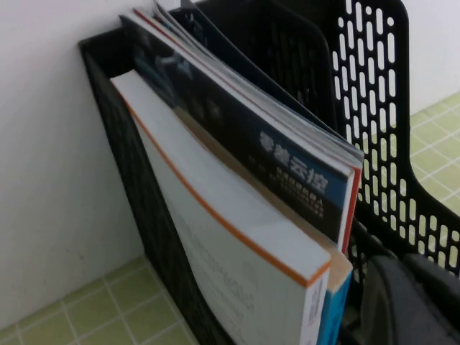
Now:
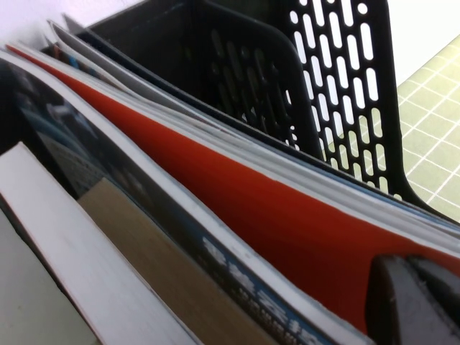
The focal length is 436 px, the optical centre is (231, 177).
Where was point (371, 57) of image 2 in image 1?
[393, 60]
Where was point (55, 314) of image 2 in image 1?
[123, 222]
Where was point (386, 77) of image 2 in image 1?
[402, 77]
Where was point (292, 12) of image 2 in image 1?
[340, 17]
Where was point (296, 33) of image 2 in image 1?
[341, 34]
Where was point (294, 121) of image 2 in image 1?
[319, 97]
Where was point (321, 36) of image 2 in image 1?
[359, 39]
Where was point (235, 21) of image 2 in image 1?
[288, 17]
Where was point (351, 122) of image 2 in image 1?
[375, 112]
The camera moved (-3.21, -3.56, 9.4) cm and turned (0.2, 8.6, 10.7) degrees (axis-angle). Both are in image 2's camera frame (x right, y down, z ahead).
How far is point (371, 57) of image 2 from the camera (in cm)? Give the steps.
Same point in image 1: (393, 60)
Lens distortion: small
Without the rotation = (393, 60) rotated by (-0.2, -8.6, -10.7) degrees = (299, 45)
Shift in x = 299 - 371 = -72 px
Pixels from centre = 299 - 231 = 68 px
Depth = (focal length * move right - pixels from centre * move ahead) / shift = (436 * (-3.21) - 68 * 9.4) / (-72) = (-1399.56 - 639.2) / (-72) = -2038.76 / (-72) = 28.3 cm
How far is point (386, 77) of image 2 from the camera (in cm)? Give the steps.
Same point in image 1: (402, 77)
Lens distortion: small
Without the rotation = (402, 77) rotated by (-0.2, -8.6, -10.7) degrees = (310, 60)
Shift in x = 310 - 386 = -76 px
Pixels from centre = 310 - 231 = 79 px
Depth = (focal length * move right - pixels from centre * move ahead) / shift = (436 * (-3.21) - 79 * 9.4) / (-76) = (-1399.56 - 742.6) / (-76) = -2142.16 / (-76) = 28.2 cm
